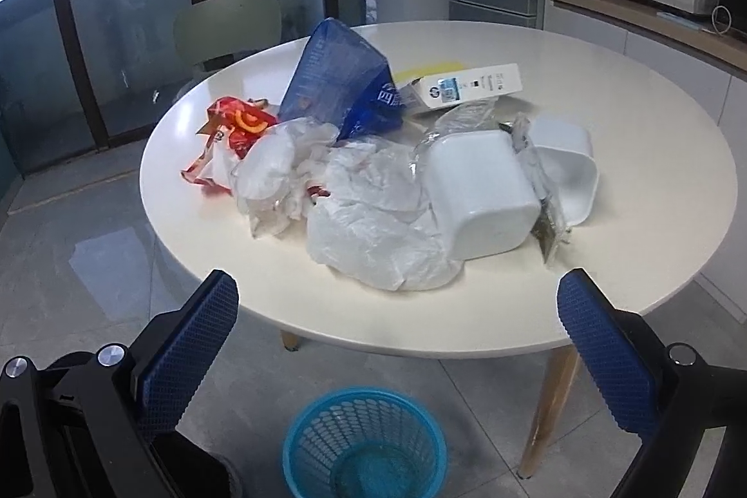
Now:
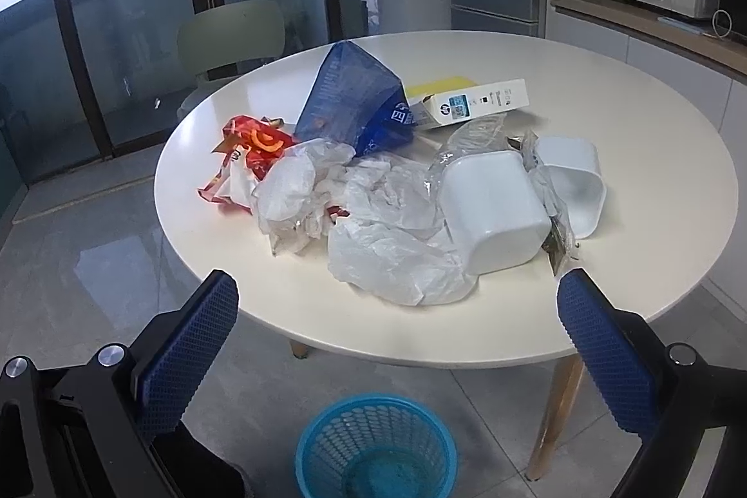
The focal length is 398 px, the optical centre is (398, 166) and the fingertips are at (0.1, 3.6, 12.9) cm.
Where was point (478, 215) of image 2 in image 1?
[463, 195]
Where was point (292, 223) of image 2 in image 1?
[270, 203]
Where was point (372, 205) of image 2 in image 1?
[353, 184]
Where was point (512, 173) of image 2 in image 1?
[500, 153]
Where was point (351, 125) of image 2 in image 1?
[336, 106]
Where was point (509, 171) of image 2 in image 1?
[497, 151]
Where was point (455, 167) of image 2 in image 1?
[440, 146]
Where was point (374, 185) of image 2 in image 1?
[357, 166]
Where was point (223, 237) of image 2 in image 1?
[206, 221]
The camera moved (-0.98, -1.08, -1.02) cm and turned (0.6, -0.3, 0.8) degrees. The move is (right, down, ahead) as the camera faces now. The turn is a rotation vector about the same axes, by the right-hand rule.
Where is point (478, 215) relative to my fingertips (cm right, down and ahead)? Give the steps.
Same point in image 1: (463, 195)
Lens distortion: small
With the camera's turn undone = (463, 195) rotated by (-0.6, 0.3, -0.8) degrees = (466, 198)
Shift in y = 198 - 215 = -17 px
Pixels from centre = 198 - 166 = 32 px
Depth = (focal length · move down - pixels from centre · move ahead) / shift = (398 · (-1.08) - 32 · (-1.02)) / (-17) = (-429.84 - (-32.64)) / (-17) = -397.2 / (-17) = 23.4 cm
Right of the camera = (x - centre x) · depth / focal length = (478 - 398) · 23.4 / 398 = 4.7 cm
Down from the camera = (y - centre y) · depth / focal length = (215 - 166) · 23.4 / 398 = 2.9 cm
From the fingertips = (right, down, depth) - fingertips = (4.7, 2.9, 23.4) - (0.1, 3.6, 12.9) = (4.6, -0.7, 10.5) cm
Between the fingers? no
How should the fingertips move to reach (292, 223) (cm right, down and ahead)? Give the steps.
Same point in image 1: (270, 203)
Lens distortion: small
With the camera's turn undone = (270, 203) rotated by (-0.6, 0.3, -0.8) degrees = (273, 209)
Shift in x = 273 - 292 = -19 px
Pixels from centre = 273 - 398 = -125 px
Depth = (focal length · move right - pixels from centre · move ahead) / shift = (398 · (-0.98) - (-125) · (-1.02)) / (-19) = (-390.04 - 127.5) / (-19) = -517.54 / (-19) = 27.2 cm
Right of the camera ≈ -7.6 cm
Down from the camera ≈ 4.1 cm
From the fingertips = (right, down, depth) - fingertips = (-7.6, 4.1, 27.2) - (0.1, 3.6, 12.9) = (-7.7, 0.5, 14.3) cm
Between the fingers? no
